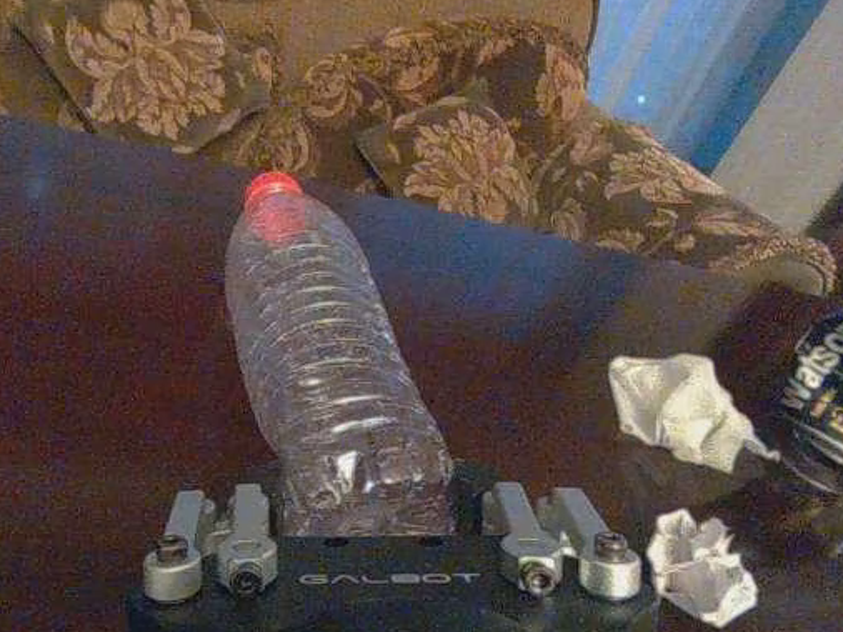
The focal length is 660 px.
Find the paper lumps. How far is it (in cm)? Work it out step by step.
Pixel: (678, 409)
Endpoints: (641, 358), (718, 471)
Apparent span = √((718 - 641)² + (471 - 358)²) = 137 px
True span ≈ 7.4 cm
Depth = focal length × true span / apparent span = 660 × 7.4 / 137 = 35.6 cm
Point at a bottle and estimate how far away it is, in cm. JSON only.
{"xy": [325, 371], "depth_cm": 20.7}
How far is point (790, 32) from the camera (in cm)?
255.6
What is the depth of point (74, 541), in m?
0.200
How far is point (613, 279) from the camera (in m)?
0.517
